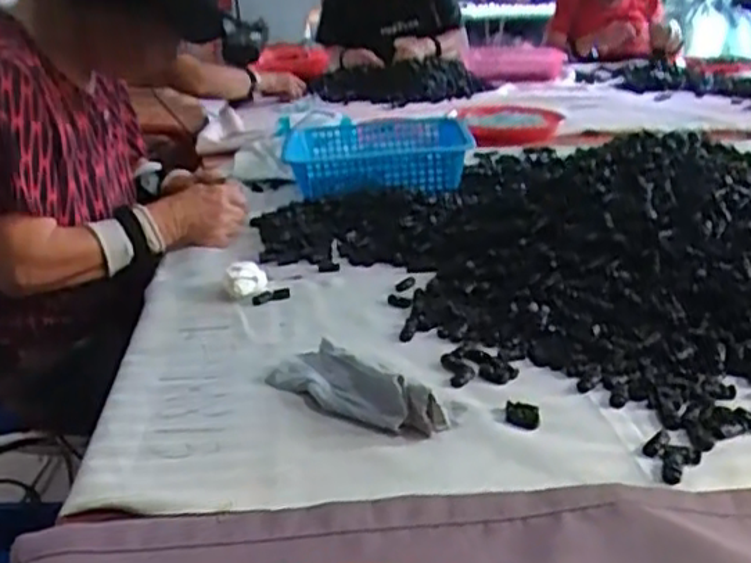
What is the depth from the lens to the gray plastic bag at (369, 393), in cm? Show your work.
Edges: (290, 357), (446, 429)
True span across the line of sight ≈ 14.8 cm
Span in the image = √((446 - 290)² + (429 - 357)²) = 172 px
Focal length ≈ 810 px
Depth = focal length · true span / span in the image = 810 · 14.8 / 172 = 69.7 cm
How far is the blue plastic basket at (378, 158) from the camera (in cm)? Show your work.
Edges: (282, 159), (473, 148)
True span across the line of sight ≈ 31.9 cm
Span in the image = √((473 - 282)² + (159 - 148)²) = 191 px
Depth = focal length · true span / span in the image = 810 · 31.9 / 191 = 135.3 cm
